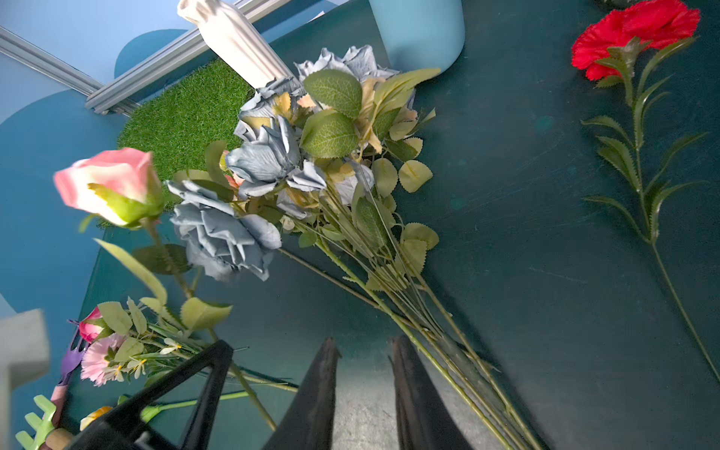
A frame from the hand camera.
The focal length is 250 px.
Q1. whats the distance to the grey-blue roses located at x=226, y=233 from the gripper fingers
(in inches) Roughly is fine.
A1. 6 inches

